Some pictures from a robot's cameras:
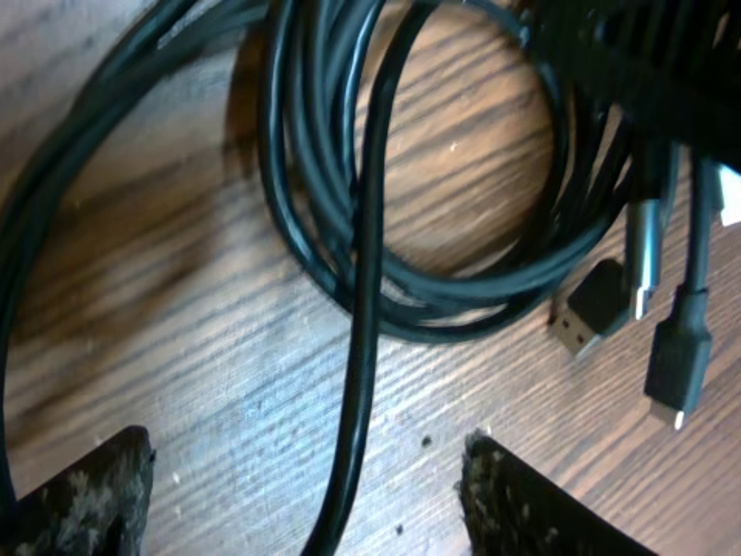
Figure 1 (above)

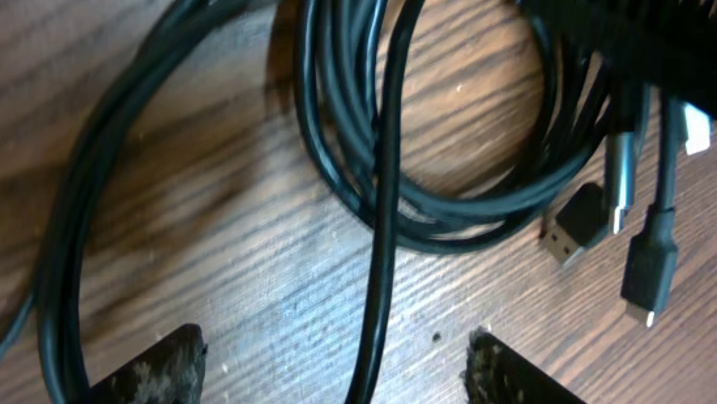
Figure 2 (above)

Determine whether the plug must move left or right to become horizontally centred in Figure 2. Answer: left
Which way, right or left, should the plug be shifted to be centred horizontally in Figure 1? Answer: left
